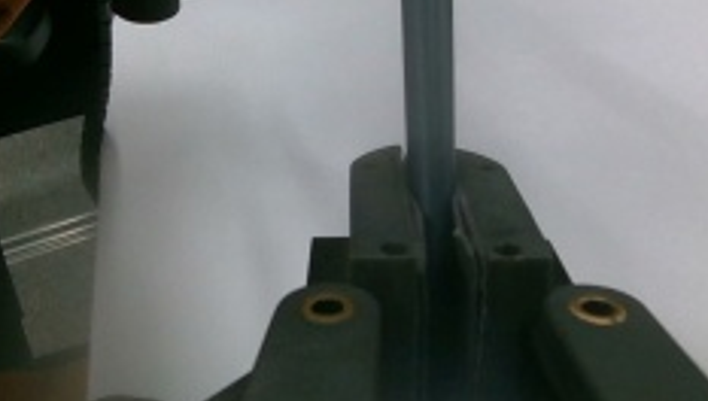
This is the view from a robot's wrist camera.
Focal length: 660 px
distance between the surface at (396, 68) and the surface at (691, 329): 217 millimeters
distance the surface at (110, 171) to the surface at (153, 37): 160 millimeters
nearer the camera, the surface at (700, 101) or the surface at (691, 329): the surface at (691, 329)
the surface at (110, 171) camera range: 341 millimeters
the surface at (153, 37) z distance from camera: 463 millimeters
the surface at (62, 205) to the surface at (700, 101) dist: 1380 millimeters
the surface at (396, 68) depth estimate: 377 millimeters
